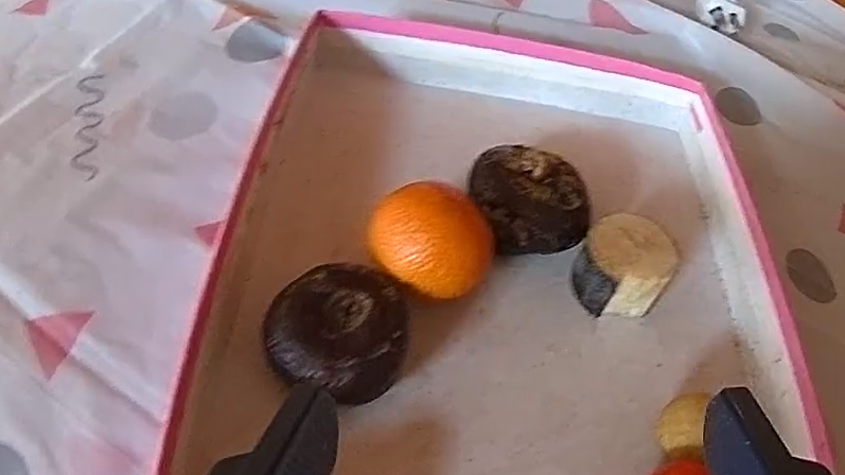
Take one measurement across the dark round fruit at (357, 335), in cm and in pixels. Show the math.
Actual size: about 4.1 cm
Opposite edges: (271, 301), (405, 355)
Size in pixels = sqrt((405 - 271)^2 + (355 - 301)^2) = 144 px
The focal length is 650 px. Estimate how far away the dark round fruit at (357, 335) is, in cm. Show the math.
Depth = focal length * actual size / size in pixels = 650 * 4.1 / 144 = 18.5 cm
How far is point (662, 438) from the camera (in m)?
0.188
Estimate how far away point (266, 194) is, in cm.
21.8
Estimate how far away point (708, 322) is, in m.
0.239
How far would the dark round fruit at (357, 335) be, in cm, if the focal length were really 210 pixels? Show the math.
Depth = focal length * actual size / size in pixels = 210 * 4.1 / 144 = 6.0 cm
